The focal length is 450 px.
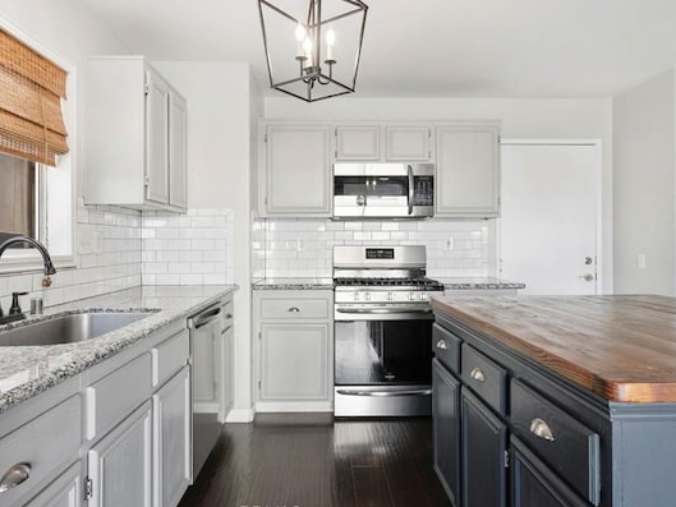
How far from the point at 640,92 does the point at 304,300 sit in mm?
3329

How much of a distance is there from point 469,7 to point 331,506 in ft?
9.13

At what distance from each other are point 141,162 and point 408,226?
2.37 m

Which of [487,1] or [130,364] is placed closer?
[130,364]

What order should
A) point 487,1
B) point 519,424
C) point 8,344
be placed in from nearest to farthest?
point 519,424 → point 8,344 → point 487,1

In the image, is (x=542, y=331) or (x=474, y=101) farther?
(x=474, y=101)

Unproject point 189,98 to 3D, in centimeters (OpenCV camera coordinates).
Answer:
(-110, -115, 330)

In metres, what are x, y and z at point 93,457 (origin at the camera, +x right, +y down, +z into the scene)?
(-0.69, 0.57, 1.25)

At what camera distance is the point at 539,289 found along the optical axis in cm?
411

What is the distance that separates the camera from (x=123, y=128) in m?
2.41

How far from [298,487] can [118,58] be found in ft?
8.22

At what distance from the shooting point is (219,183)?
331 cm

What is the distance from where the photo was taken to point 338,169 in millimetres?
3662

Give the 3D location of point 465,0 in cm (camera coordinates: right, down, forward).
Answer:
(71, -140, 247)

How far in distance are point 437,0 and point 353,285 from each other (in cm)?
192

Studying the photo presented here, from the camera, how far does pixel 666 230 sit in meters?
3.50

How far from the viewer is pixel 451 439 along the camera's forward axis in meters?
1.94

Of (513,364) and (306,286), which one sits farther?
(306,286)

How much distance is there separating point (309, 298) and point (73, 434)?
7.50ft

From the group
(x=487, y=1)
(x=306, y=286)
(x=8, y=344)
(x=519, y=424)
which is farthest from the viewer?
(x=306, y=286)

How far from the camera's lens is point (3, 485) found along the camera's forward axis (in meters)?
0.87

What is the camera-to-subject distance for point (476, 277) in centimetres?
405

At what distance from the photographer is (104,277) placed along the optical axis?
2685 millimetres
